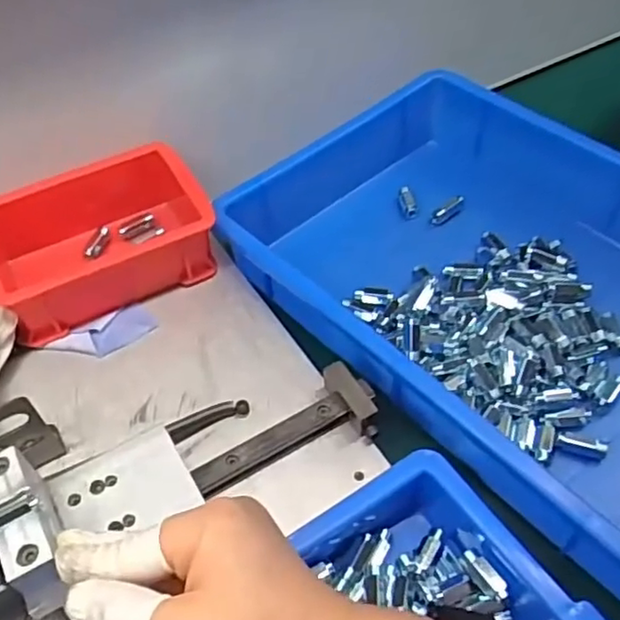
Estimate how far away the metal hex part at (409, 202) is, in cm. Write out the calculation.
Endpoints: (403, 186), (411, 218)
Actual span ≈ 2.6 cm
Span in pixels = sqrt((411 - 403)^2 + (218 - 186)^2) = 33 px
Focal length ≈ 640 px
Distance = focal length * actual span / span in pixels = 640 * 2.6 / 33 = 50.4 cm
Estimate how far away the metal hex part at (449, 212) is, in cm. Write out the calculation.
Endpoints: (430, 223), (464, 200)
Actual span ≈ 3.2 cm
Span in pixels = sqrt((464 - 430)^2 + (223 - 200)^2) = 41 px
Distance = focal length * actual span / span in pixels = 640 * 3.2 / 41 = 50.0 cm
